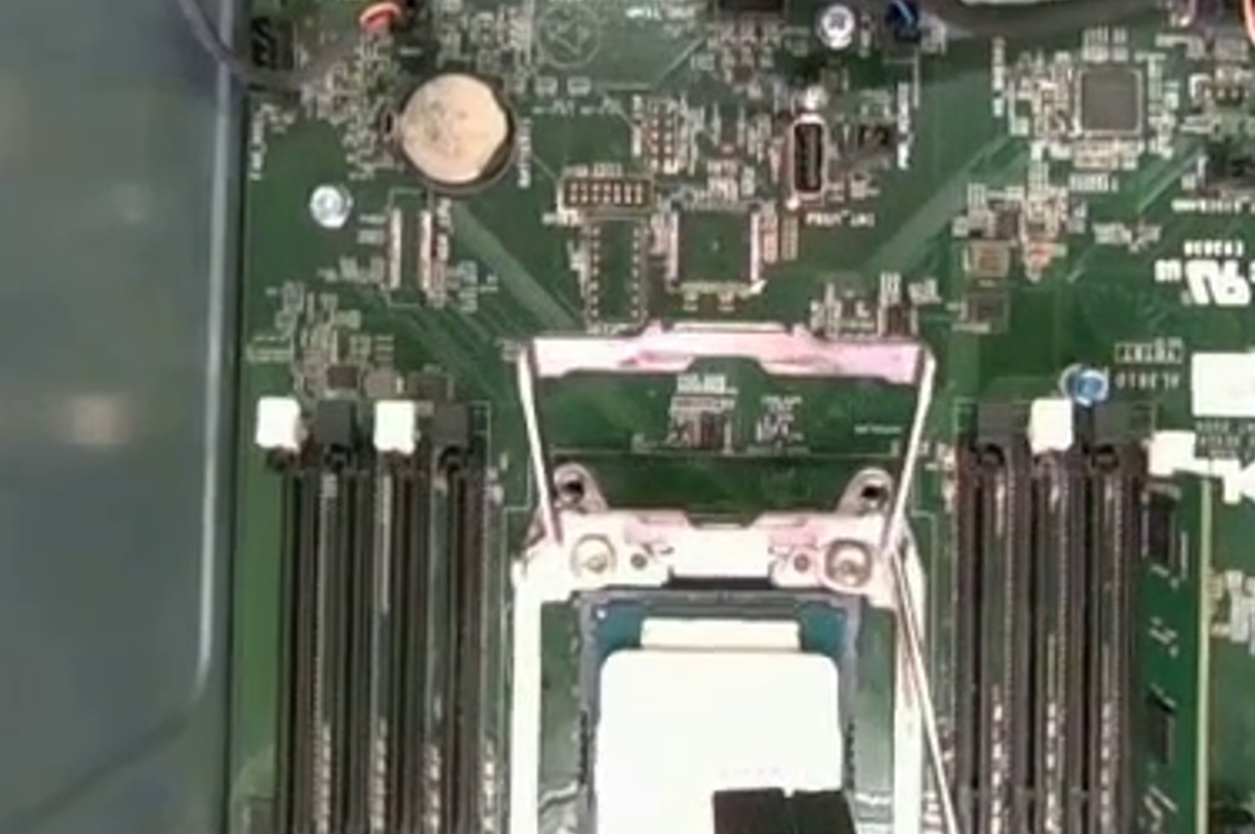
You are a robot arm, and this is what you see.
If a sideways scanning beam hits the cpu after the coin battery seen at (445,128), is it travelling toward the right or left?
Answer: Right
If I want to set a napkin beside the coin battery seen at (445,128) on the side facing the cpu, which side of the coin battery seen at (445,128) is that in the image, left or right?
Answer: Right
